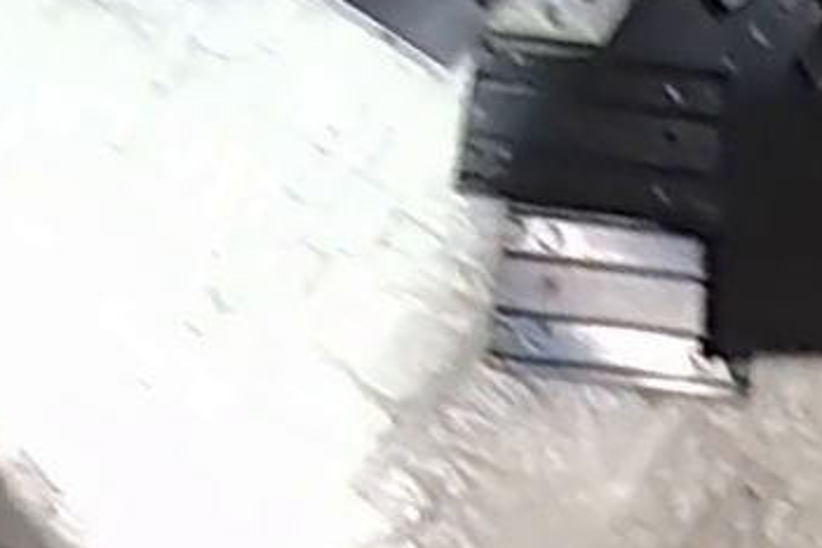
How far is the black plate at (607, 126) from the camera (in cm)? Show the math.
Endpoints: (464, 112), (722, 155)
True size ≈ 5.6 cm
Size in pixels = √((722 − 464)² + (155 − 112)²) = 262 px
Focal length ≈ 1410 px
Distance = focal length × true size / size in pixels = 1410 × 5.6 / 262 = 30.1 cm
